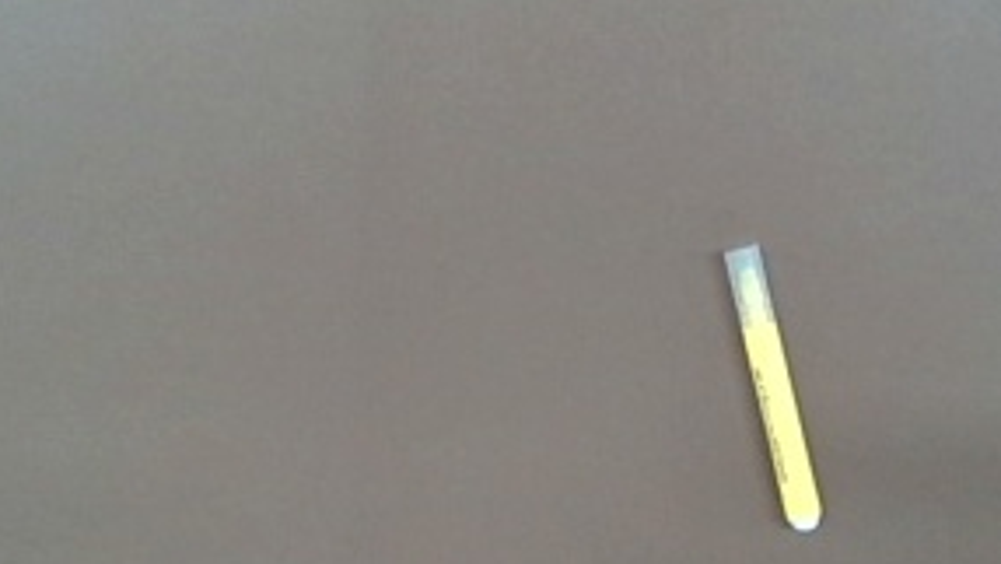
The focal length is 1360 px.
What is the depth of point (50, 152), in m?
0.59
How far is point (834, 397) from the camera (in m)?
0.62
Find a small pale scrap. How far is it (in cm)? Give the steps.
Pixel: (750, 282)
Opposite edges: (740, 251), (808, 530)
Span in the image = √((808 - 740)² + (530 - 251)²) = 287 px
Actual span ≈ 13.4 cm
Distance from the camera = focal length · actual span / span in the image = 1360 · 13.4 / 287 = 63.5 cm
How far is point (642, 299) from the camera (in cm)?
60.7
